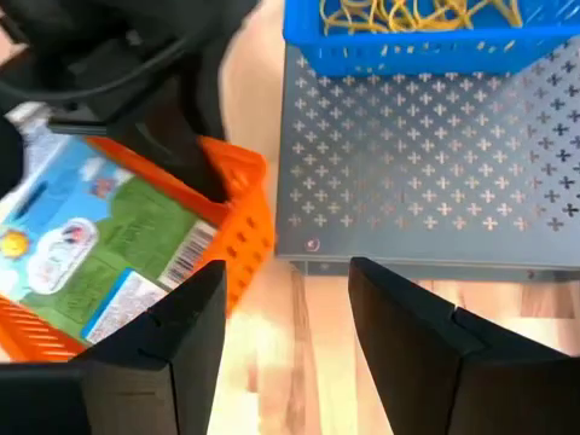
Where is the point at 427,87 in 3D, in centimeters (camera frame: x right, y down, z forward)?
(8.5, -8.1, 25.2)

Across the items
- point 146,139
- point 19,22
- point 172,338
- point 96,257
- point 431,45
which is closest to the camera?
point 172,338

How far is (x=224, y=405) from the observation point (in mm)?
358

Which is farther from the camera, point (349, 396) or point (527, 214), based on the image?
point (349, 396)

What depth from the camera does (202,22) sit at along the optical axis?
0.132 metres

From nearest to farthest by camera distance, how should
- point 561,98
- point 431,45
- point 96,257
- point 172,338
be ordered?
point 172,338, point 96,257, point 431,45, point 561,98

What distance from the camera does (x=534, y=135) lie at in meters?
0.236

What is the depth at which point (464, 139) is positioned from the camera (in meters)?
0.241

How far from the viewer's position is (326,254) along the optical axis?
0.235 meters

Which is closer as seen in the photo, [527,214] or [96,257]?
[96,257]

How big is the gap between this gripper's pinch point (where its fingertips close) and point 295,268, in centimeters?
26.8

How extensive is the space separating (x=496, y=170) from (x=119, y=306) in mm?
212

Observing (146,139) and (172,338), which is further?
(146,139)

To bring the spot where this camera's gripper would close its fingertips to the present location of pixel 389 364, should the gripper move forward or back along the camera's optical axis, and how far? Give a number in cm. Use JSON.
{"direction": "back", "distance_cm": 2.5}

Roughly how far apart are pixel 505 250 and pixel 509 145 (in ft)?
0.204

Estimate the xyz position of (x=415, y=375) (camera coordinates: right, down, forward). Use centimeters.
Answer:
(2.3, 2.9, 7.5)

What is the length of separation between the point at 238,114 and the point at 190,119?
275 millimetres

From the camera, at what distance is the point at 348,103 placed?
258 mm

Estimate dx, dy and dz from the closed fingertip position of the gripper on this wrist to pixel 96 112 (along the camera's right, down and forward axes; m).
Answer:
(-0.060, -0.050, 0.004)

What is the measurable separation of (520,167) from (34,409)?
0.254 meters

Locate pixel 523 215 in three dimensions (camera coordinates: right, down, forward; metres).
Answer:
(0.127, -0.001, 0.225)

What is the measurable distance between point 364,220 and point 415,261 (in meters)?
0.036

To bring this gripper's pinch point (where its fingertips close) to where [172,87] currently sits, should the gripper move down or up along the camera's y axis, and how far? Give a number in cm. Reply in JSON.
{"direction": "up", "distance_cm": 6.3}

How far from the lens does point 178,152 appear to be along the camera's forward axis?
0.478 feet

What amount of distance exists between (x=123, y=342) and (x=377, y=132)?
8.56 inches

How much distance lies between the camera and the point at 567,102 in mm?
238

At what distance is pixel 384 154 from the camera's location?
24.6 centimetres
